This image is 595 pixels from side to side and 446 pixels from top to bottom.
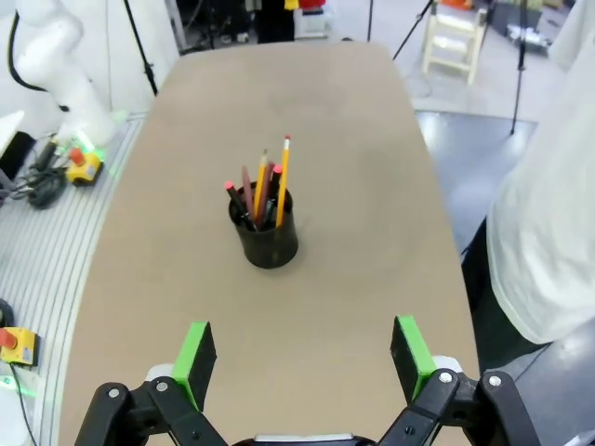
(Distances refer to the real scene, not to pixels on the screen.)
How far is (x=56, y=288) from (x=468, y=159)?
2.092 meters

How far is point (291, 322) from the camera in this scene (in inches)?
17.25

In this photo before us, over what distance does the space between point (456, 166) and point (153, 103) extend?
1687mm

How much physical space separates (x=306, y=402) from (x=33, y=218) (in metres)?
0.885

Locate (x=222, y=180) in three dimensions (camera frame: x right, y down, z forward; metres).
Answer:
(-0.134, -0.090, 0.580)

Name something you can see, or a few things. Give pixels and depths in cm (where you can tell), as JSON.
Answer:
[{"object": "yellow-orange pencil", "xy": [284, 176], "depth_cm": 41.9}, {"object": "pen holder", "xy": [266, 229]}]

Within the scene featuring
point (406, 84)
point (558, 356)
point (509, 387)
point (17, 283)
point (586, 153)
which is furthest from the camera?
point (406, 84)

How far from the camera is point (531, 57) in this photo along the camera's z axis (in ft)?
8.736

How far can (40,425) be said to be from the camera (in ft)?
1.486

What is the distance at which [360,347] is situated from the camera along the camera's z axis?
413mm

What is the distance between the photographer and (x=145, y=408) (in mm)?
87

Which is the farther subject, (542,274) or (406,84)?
(406,84)

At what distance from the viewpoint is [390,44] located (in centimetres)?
258.4

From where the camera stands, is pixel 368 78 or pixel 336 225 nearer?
pixel 336 225

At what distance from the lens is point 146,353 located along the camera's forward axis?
42.0 centimetres

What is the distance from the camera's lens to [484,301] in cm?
61.6

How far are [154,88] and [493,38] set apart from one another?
140.60 inches

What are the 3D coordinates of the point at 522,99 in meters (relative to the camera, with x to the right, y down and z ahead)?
(1.843, -1.090, 2.205)
